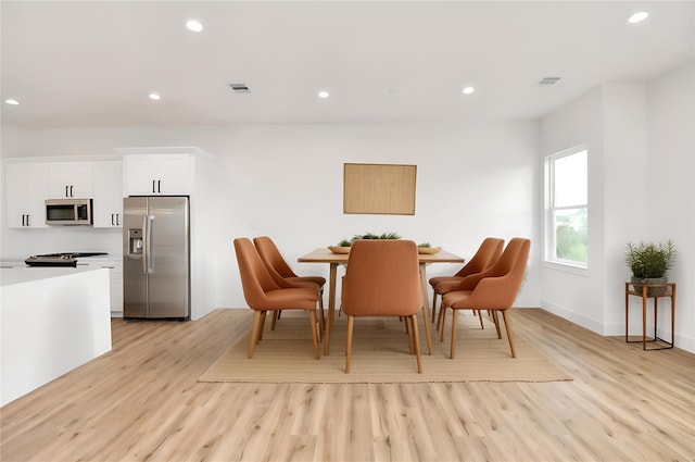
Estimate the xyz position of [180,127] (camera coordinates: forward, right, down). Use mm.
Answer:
(4980, -2320, -1436)

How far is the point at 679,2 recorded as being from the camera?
2.29 m

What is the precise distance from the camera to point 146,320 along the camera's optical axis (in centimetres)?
427

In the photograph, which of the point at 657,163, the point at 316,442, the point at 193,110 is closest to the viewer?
the point at 316,442

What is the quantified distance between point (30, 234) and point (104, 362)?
3374 mm

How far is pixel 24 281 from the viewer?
213 centimetres

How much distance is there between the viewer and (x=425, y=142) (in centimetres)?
493

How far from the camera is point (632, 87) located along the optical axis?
11.7 ft

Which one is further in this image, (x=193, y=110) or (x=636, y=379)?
(x=193, y=110)

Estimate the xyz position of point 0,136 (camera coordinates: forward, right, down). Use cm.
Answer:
(484, -469, -128)

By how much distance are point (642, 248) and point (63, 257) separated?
21.2ft

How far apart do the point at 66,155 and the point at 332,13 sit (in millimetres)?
4541

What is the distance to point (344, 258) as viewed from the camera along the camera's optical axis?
296 centimetres

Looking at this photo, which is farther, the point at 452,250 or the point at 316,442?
the point at 452,250

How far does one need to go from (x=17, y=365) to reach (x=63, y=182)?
340 cm

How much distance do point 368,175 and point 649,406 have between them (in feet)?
12.0

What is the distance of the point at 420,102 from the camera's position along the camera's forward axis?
13.4 feet

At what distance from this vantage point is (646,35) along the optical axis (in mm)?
2678

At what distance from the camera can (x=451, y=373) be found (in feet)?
8.56

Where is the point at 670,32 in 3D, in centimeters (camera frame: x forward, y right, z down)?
(264, 238, -147)

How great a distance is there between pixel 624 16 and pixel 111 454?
398 centimetres

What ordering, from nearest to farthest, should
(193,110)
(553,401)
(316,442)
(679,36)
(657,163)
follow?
(316,442)
(553,401)
(679,36)
(657,163)
(193,110)

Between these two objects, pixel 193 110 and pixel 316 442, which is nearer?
pixel 316 442
